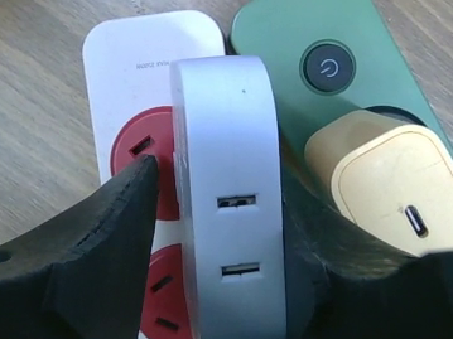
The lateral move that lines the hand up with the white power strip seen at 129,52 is 0.024m left.
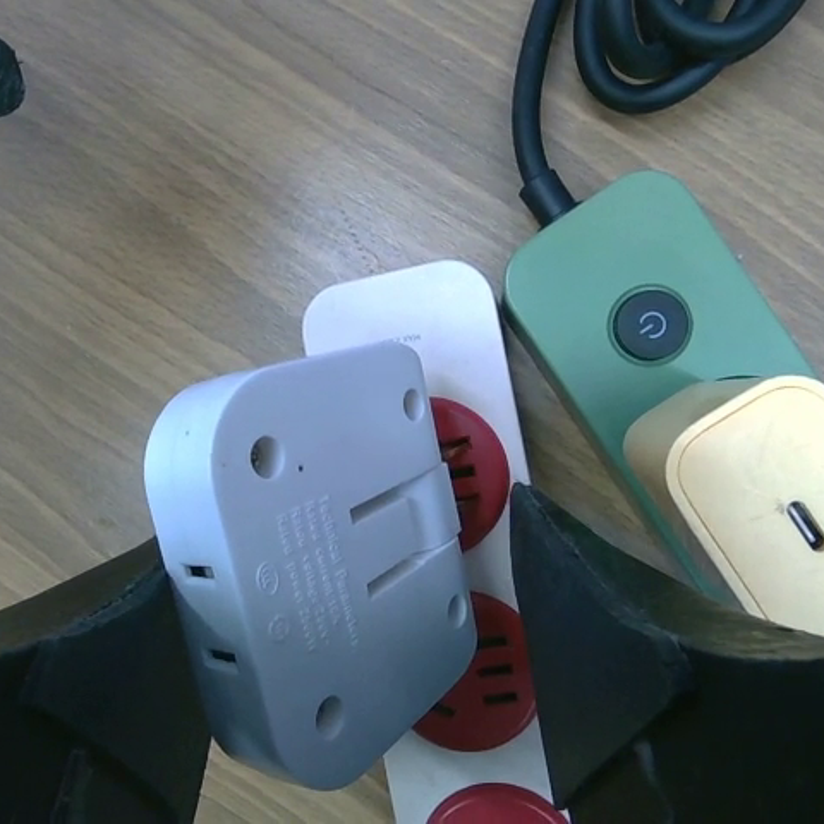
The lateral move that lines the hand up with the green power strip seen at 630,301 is 0.054m right.
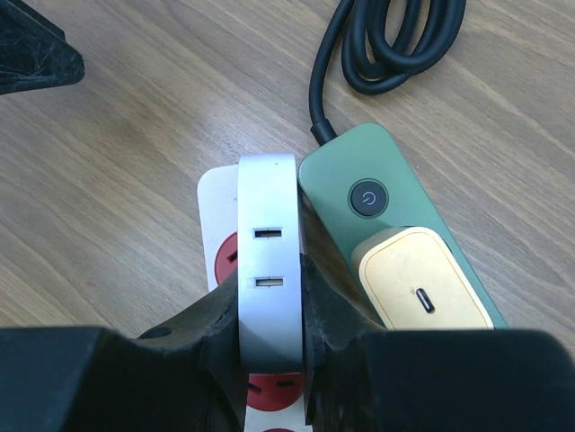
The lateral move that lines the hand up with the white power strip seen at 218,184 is 0.027m left.
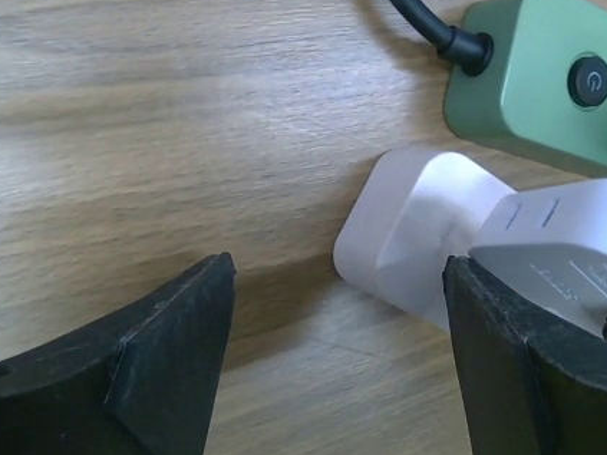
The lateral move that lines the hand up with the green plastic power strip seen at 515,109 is 0.050m right.
